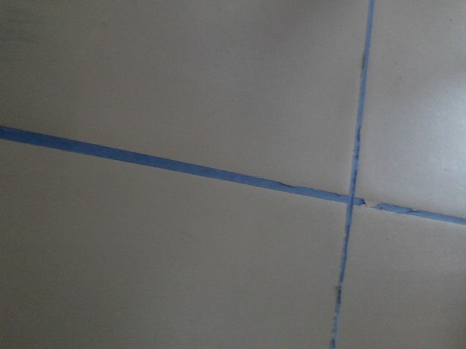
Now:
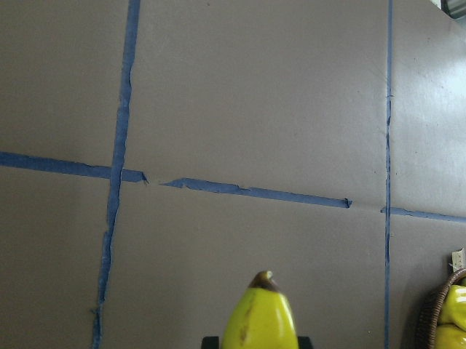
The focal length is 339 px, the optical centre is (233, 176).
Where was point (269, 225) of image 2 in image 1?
[428, 238]
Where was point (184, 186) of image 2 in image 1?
[383, 208]
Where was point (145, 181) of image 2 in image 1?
[364, 205]
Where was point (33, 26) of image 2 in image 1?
[316, 105]
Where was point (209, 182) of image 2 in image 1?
[396, 206]
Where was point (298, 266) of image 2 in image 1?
[442, 269]
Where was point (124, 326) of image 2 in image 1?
[351, 299]
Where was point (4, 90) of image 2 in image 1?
[303, 147]
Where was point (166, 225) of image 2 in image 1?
[373, 235]
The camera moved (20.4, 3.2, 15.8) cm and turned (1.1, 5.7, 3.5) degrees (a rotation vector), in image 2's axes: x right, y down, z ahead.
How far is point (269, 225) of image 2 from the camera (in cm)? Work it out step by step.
Match in image 1: (428, 238)
Lens distortion: small
Corrected for the turn = (428, 238) rotated by (-1.1, -5.7, -3.5) degrees = (389, 231)
Parallax in x = 389 − 269 = 120 px
Pixels from centre = 389 − 233 = 156 px
Depth = (focal length × move right − pixels from centre × move ahead) / parallax = (339 × 20.4 − 156 × 15.8) / 120 = (6915.6 − 2464.8) / 120 = 4450.8 / 120 = 37.1 cm
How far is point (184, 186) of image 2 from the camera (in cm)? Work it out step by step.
Match in image 1: (383, 208)
Lens distortion: small
Corrected for the turn = (383, 208) rotated by (-1.1, -5.7, -3.5) degrees = (346, 205)
Parallax in x = 346 − 184 = 162 px
Pixels from centre = 346 − 233 = 113 px
Depth = (focal length × move right − pixels from centre × move ahead) / parallax = (339 × 20.4 − 113 × 15.8) / 162 = (6915.6 − 1785.4) / 162 = 5130.2 / 162 = 31.7 cm
